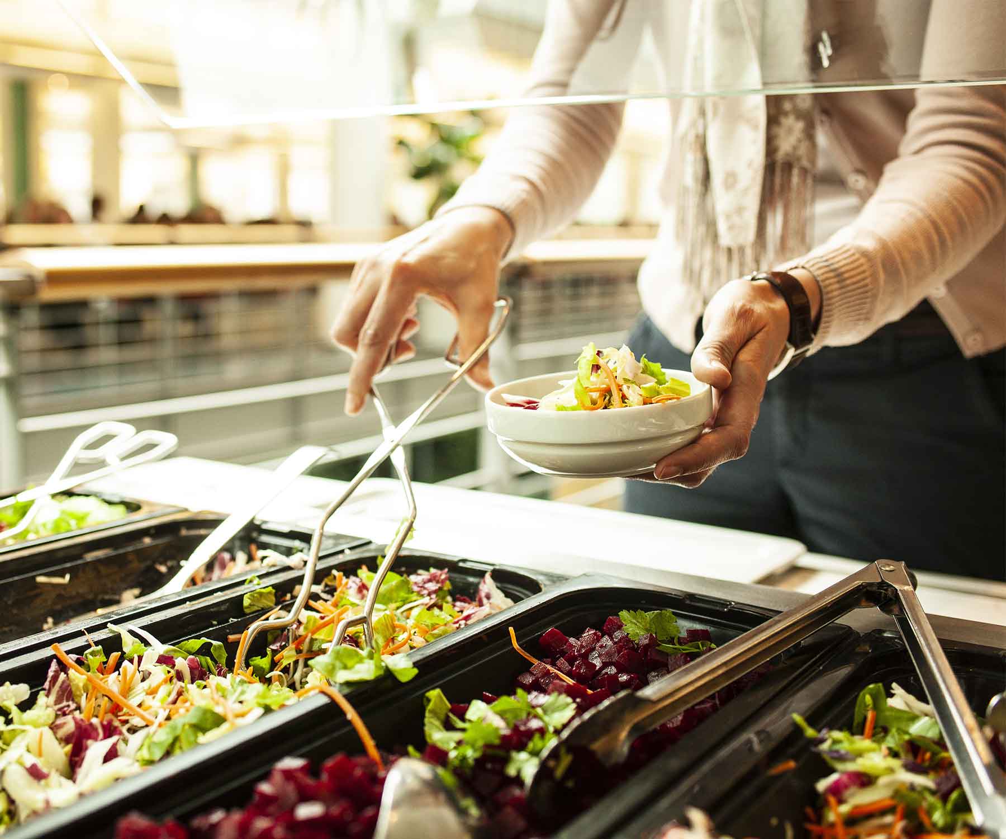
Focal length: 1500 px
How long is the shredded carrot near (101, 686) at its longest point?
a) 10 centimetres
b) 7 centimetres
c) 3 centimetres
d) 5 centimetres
b
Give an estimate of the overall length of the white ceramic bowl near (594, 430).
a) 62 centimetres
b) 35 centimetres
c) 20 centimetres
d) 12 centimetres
d
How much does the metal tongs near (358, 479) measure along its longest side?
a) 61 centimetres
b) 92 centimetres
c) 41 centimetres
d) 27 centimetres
d
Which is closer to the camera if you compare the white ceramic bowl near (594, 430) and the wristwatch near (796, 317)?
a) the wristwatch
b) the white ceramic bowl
b
